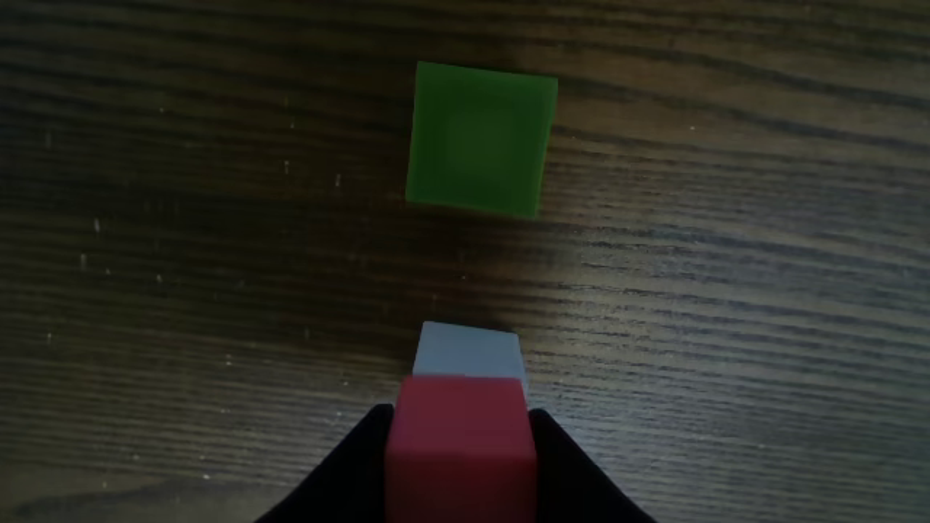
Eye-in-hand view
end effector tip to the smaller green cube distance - 0.06 metres
